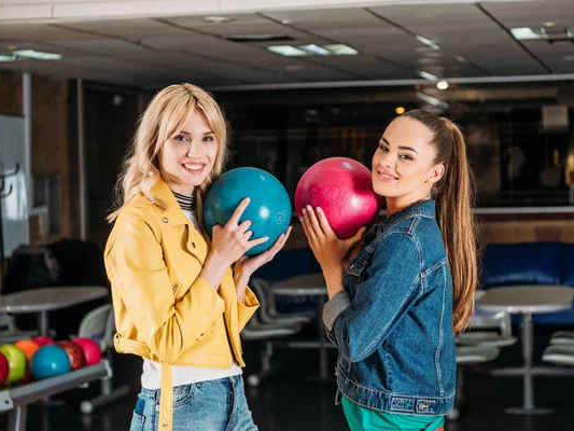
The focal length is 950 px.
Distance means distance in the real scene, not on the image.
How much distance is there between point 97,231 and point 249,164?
5.92 feet

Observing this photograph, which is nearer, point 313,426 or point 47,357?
point 47,357

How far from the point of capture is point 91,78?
9.22 metres

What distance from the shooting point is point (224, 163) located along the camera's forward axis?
2771mm

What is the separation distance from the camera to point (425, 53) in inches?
292

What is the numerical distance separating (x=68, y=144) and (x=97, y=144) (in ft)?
1.89

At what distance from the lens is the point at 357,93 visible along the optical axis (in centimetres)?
1014

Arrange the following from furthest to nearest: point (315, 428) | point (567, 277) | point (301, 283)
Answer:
point (567, 277), point (301, 283), point (315, 428)

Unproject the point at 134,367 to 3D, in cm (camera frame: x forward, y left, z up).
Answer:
(797, 129, -128)

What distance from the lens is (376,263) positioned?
2.39 m

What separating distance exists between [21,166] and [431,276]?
6.86 meters

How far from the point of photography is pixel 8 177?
27.7ft

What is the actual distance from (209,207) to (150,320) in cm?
38

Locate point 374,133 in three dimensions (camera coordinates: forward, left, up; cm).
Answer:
(1012, -93, 88)

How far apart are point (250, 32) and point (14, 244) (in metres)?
3.61

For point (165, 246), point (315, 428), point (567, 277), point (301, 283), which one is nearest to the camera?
point (165, 246)

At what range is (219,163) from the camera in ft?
8.71

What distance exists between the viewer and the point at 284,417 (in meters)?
6.35

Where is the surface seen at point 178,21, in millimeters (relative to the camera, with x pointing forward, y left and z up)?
(5422, 623, 1113)

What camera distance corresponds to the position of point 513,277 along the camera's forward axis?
948 centimetres

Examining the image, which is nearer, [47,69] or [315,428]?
[315,428]

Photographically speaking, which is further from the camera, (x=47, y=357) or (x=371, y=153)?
(x=371, y=153)

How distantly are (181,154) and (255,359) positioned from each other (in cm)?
619
